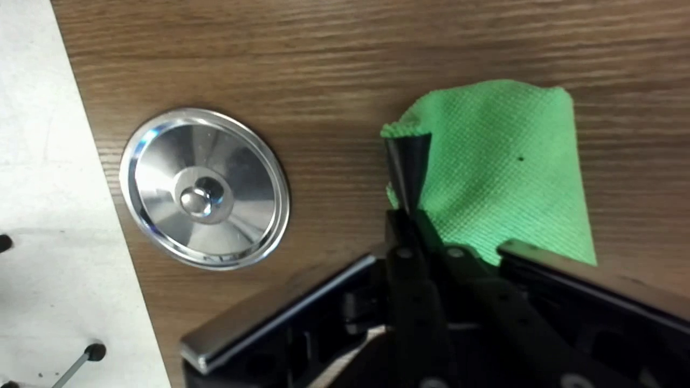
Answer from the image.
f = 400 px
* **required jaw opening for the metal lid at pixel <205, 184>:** 0.105 m
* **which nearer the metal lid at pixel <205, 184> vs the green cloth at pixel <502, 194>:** the green cloth
